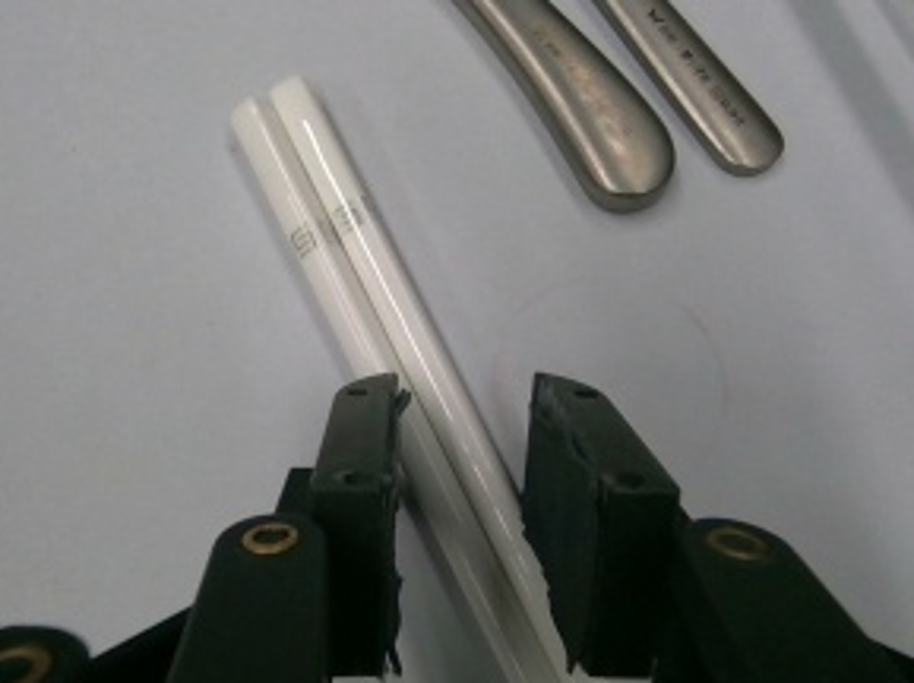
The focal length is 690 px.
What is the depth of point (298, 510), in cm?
7.3
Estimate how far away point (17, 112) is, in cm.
13.5
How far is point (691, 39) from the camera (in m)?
0.132
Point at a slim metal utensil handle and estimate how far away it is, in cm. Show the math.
Position in the image: (605, 131)
Opposite edges: (539, 112), (610, 64)
Apparent span = √((610 - 539)² + (112 - 64)²) = 86 px
Actual span ≈ 1.6 cm
Distance = focal length · actual span / apparent span = 690 · 1.6 / 86 = 12.8 cm
